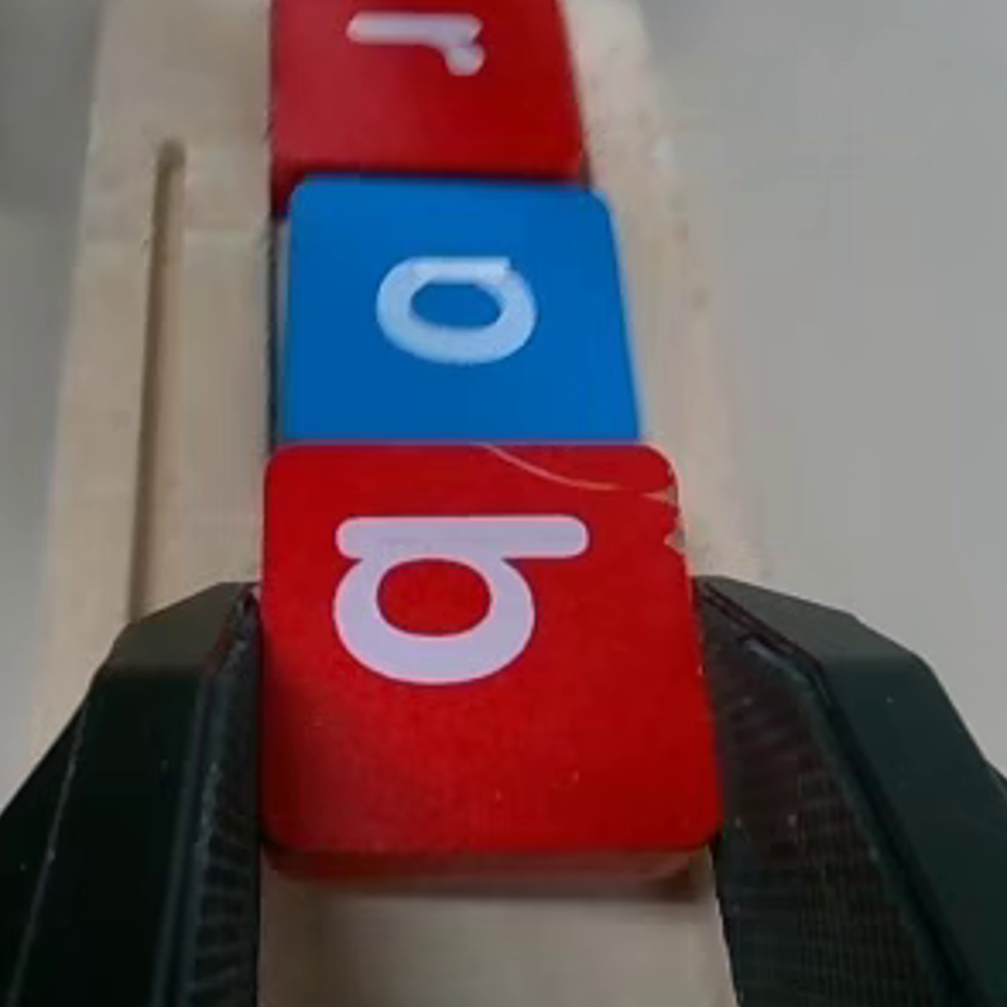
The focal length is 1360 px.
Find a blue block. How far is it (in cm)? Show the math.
Position in the image: (453, 306)
Opposite edges: (286, 309), (621, 309)
Size in the image = 621 - 286 = 335 px
Real size: about 2.8 cm
Depth = focal length * real size / size in the image = 1360 * 2.8 / 335 = 11.4 cm
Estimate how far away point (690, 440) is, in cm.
12.5
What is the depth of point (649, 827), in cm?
8.6
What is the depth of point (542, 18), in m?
0.139
